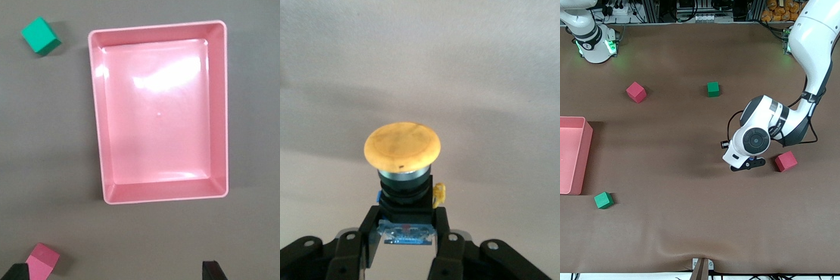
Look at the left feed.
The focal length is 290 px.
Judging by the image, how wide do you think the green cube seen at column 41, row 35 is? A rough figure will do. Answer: About 5 cm.
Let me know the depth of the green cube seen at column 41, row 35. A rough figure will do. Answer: I'd say 55 cm.
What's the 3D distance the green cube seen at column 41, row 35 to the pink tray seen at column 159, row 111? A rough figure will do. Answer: It's about 28 cm.
